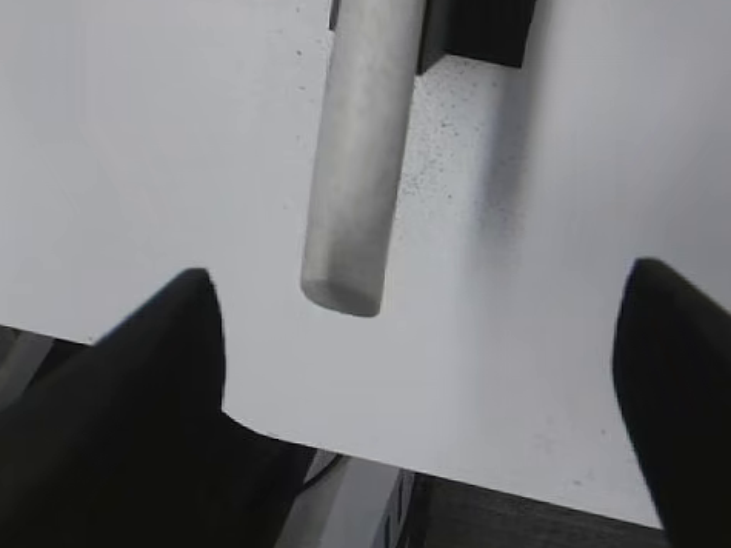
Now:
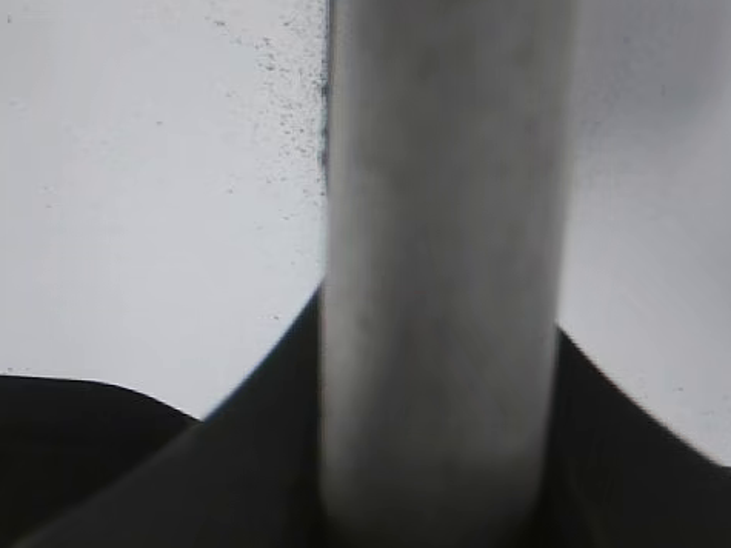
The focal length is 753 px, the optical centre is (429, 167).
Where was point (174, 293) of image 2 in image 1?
[232, 288]
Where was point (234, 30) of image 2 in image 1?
[310, 93]
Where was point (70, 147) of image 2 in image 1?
[189, 164]
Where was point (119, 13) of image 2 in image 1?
[242, 76]
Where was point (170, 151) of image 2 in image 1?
[252, 174]
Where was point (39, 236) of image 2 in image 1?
[151, 230]
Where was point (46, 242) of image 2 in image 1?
[154, 235]
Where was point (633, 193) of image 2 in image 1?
[568, 241]
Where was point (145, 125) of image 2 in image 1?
[241, 153]
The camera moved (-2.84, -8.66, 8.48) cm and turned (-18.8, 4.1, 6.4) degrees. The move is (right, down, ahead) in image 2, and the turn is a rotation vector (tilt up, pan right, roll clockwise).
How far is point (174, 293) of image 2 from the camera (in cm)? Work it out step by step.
Match in image 1: (232, 288)
Lens distortion: small
With the camera's turn undone = (232, 288) rotated by (18.8, -4.1, -6.4) degrees = (175, 64)
Parallax in y = 64 - 293 = -229 px
Pixels from centre = 64 - 167 = -103 px
Depth = (focal length * move down - pixels from centre * move ahead) / parallax = (753 * (-8.66) - (-103) * 8.48) / (-229) = (-6520.98 - (-873.44)) / (-229) = -5647.54 / (-229) = 24.7 cm
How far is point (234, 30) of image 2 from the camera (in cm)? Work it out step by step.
Match in image 1: (310, 93)
Lens distortion: small
With the camera's turn undone = (310, 93) rotated by (18.8, -4.1, -6.4) degrees = (217, -158)
Parallax in y = -158 - 30 = -188 px
Pixels from centre = -158 - 167 = -325 px
Depth = (focal length * move down - pixels from centre * move ahead) / parallax = (753 * (-8.66) - (-325) * 8.48) / (-188) = (-6520.98 - (-2756)) / (-188) = -3764.98 / (-188) = 20.0 cm
